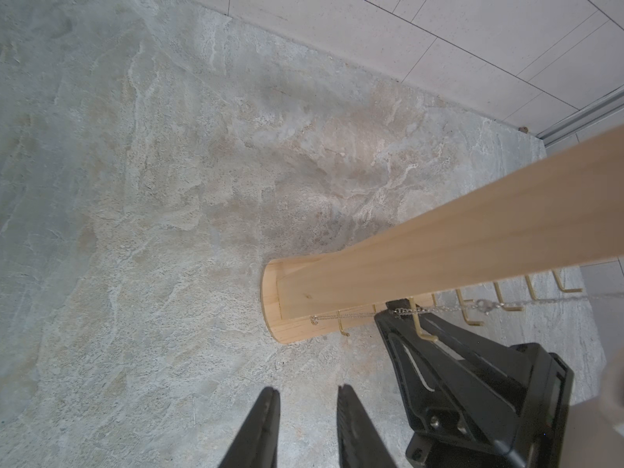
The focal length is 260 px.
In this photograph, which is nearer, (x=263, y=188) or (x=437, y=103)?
(x=263, y=188)

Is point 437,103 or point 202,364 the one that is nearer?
point 202,364

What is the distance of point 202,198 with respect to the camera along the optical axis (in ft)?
0.933

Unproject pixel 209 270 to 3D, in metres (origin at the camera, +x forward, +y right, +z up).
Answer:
(0.267, -0.106, -0.035)

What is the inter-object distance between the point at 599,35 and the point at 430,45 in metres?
0.284

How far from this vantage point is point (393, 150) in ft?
1.405

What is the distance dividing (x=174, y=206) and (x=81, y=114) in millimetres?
119

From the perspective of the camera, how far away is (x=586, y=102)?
0.586 meters

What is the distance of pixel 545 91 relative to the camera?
555mm

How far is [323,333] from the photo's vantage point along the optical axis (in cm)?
29.6

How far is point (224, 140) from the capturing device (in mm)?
313

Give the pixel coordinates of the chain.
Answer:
(431,309)

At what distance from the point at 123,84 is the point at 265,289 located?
0.835 feet

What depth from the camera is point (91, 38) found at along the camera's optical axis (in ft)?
0.930

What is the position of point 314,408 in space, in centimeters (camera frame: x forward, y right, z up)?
(27.2, 0.3, -17.4)

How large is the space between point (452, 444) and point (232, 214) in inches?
10.35

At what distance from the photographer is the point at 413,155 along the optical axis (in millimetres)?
445

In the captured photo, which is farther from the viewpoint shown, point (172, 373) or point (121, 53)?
point (121, 53)
